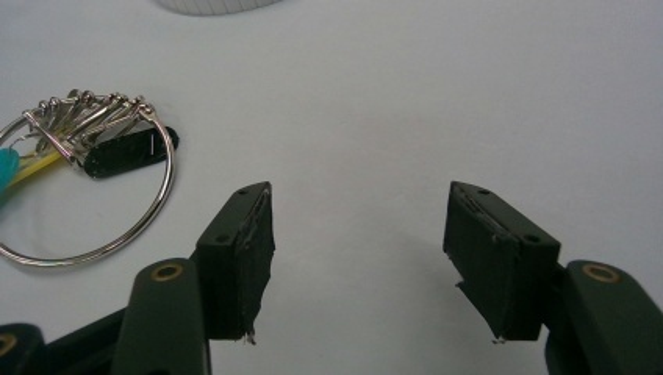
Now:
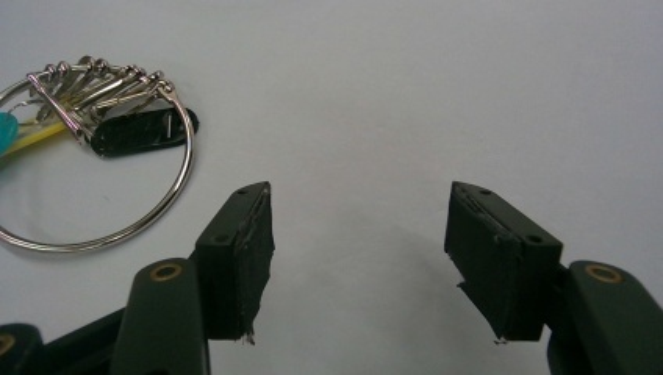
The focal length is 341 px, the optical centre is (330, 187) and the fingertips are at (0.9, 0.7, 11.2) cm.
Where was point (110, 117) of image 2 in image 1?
[100, 142]
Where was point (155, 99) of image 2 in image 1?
[138, 121]
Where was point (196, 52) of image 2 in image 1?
[174, 74]
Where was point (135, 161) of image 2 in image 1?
[123, 179]
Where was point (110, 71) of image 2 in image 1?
[95, 100]
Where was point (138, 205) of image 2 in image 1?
[127, 217]
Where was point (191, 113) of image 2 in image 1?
[171, 130]
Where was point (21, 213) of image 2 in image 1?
[26, 235]
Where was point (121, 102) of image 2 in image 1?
[107, 127]
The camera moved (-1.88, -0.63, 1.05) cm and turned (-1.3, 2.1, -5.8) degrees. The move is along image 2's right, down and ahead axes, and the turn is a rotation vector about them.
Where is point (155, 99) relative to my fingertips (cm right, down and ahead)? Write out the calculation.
Same point in image 1: (138, 121)
Lens distortion: small
Without the rotation = (138, 121) rotated by (1.3, -2.1, 5.8) degrees = (128, 91)
Parallax in x = 128 - 155 = -27 px
Pixels from centre = 128 - 330 = -202 px
Depth = (focal length * move right - pixels from centre * move ahead) / parallax = (341 * (-1.88) - (-202) * 1.05) / (-27) = (-641.08 - (-212.1)) / (-27) = -428.98 / (-27) = 15.9 cm
Right of the camera = (x - centre x) * depth / focal length = (155 - 330) * 15.9 / 341 = -8.2 cm
Down from the camera = (y - centre y) * depth / focal length = (99 - 187) * 15.9 / 341 = -4.1 cm
Offset = (right, down, depth) - fingertips = (-8.2, -4.1, 15.9) - (0.9, 0.7, 11.2) = (-9.1, -4.8, 4.7) cm
Between the fingers? no
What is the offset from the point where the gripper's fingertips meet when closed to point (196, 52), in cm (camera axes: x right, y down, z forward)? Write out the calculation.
Same point in image 1: (174, 74)
Lens distortion: small
Without the rotation = (174, 74) rotated by (1.3, -2.1, 5.8) degrees = (170, 47)
Parallax in x = 170 - 196 = -26 px
Pixels from centre = 170 - 330 = -160 px
Depth = (focal length * move right - pixels from centre * move ahead) / parallax = (341 * (-1.88) - (-160) * 1.05) / (-26) = (-641.08 - (-168)) / (-26) = -473.08 / (-26) = 18.2 cm
Right of the camera = (x - centre x) * depth / focal length = (196 - 330) * 18.2 / 341 = -7.2 cm
Down from the camera = (y - centre y) * depth / focal length = (52 - 187) * 18.2 / 341 = -7.2 cm
Offset = (right, down, depth) - fingertips = (-7.2, -7.2, 18.2) - (0.9, 0.7, 11.2) = (-8.1, -7.9, 7.0) cm
Between the fingers? no
